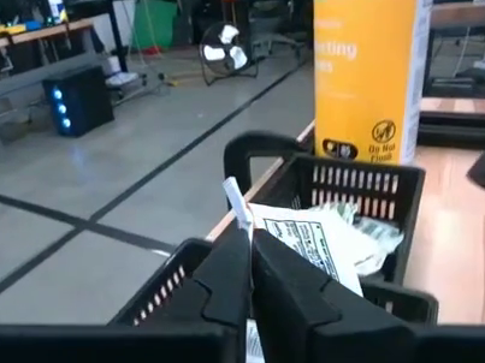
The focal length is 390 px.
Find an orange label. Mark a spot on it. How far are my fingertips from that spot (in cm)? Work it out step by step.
Where the fingertips would meet: at (250, 249), depth ≈ 11.0 cm
Orange label: at (365, 25), depth ≈ 34.9 cm
Ahead = object depth - fingertip depth = 34.9 - 11.0 = 23.9 cm
Right of the fingertips ≈ 12.6 cm
Down from the fingertips ≈ -15.9 cm
Total distance = √(ahead² + right² + down²) = √(23.9² + 12.6² + (-15.9)²) = 31.3 cm
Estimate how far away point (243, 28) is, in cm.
412.0
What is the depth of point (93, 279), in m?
1.552
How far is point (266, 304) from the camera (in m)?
0.085
